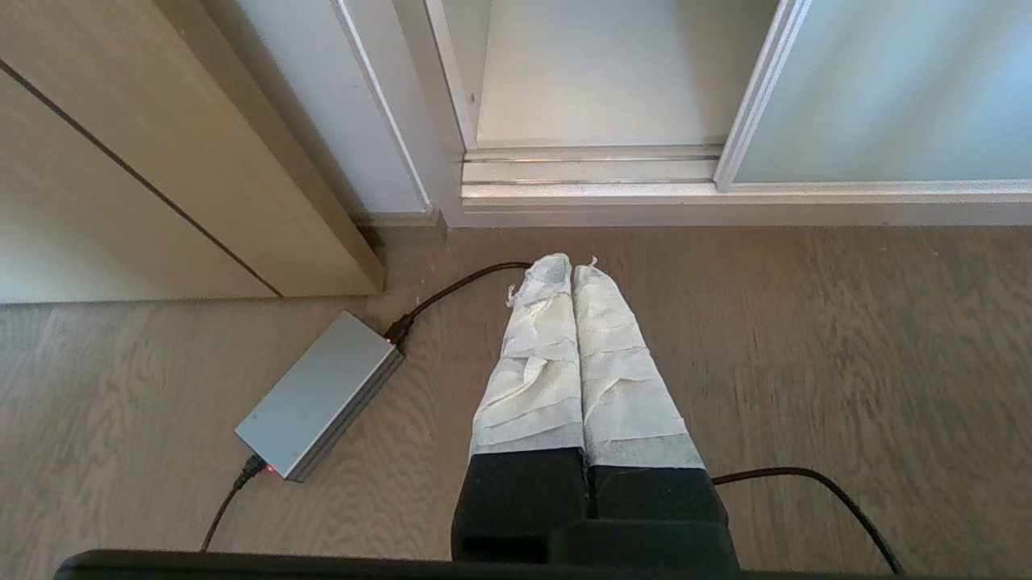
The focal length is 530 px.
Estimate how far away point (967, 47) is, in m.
0.527
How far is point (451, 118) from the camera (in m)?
0.736
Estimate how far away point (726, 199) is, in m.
0.755
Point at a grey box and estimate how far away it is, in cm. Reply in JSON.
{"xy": [299, 420], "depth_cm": 66.3}
